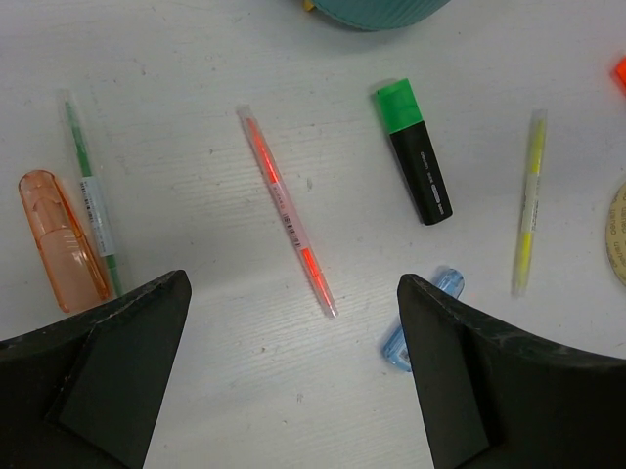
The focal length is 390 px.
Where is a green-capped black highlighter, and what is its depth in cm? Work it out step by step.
Position in the image: (405, 124)
Edge pixels: (390, 85), (441, 220)
Apparent size = √((441 - 390)² + (220 - 85)²) = 144 px
Actual size ≈ 10.3 cm
Depth = focal length × actual size / apparent size = 390 × 10.3 / 144 = 27.9 cm
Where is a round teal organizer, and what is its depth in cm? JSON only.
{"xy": [373, 15], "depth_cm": 23.4}
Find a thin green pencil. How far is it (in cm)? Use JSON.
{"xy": [90, 188], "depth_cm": 23.1}
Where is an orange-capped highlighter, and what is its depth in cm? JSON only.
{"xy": [74, 274], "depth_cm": 22.3}
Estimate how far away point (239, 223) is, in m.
0.257
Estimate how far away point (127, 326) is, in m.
0.100
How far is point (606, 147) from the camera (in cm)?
33.4
